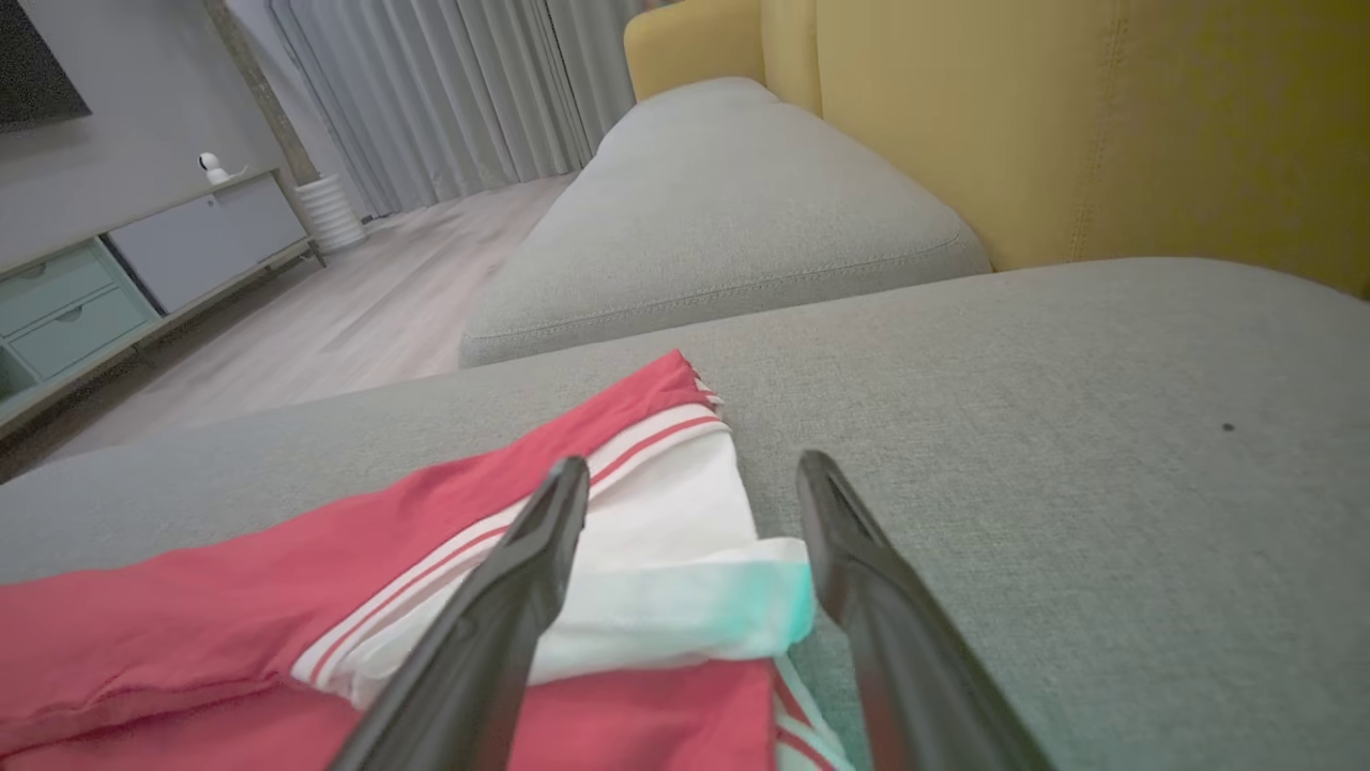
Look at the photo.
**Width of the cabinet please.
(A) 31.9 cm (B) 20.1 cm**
A

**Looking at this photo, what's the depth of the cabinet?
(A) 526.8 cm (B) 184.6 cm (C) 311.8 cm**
B

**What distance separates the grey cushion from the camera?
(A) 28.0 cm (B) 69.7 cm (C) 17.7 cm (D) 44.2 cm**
C

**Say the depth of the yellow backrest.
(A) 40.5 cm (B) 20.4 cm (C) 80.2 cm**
A

